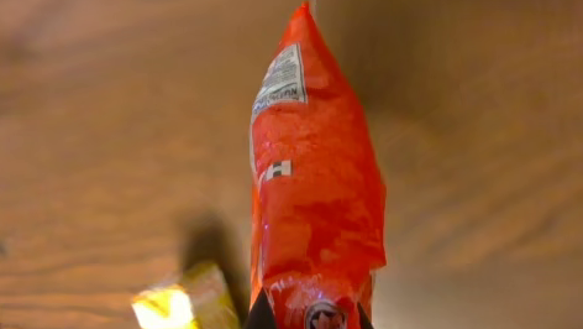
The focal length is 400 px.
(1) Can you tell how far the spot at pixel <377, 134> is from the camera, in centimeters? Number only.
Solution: 26.9
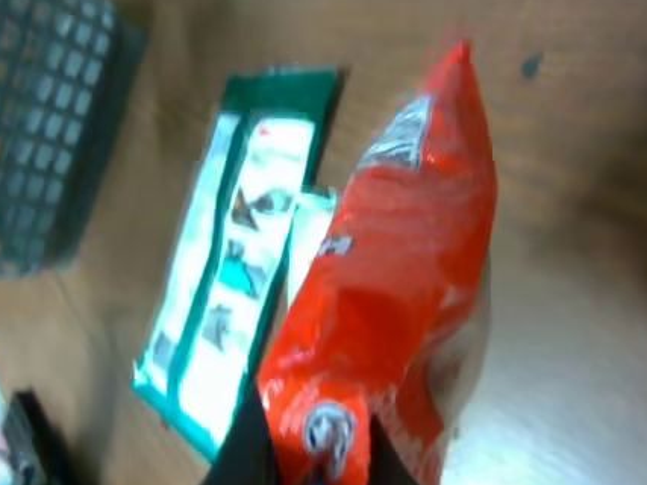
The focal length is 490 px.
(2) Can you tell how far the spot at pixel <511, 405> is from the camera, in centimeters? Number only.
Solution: 24.1
